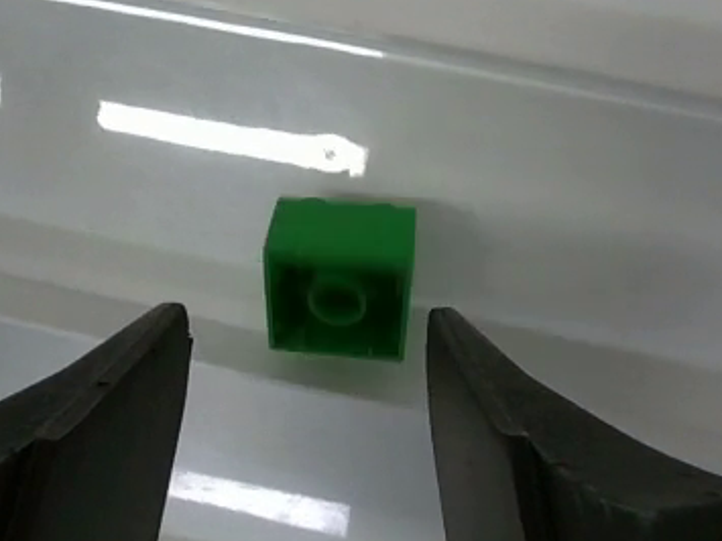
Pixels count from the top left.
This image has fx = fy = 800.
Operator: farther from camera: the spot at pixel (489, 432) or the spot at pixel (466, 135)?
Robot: spot at pixel (466, 135)
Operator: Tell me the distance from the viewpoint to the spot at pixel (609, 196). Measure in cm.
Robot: 19.7
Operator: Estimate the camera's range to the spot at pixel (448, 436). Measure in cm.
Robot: 12.7
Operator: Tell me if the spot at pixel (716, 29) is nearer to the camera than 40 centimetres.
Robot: yes
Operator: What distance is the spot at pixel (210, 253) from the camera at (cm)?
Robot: 20.8
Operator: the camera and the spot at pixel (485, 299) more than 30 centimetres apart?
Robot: no
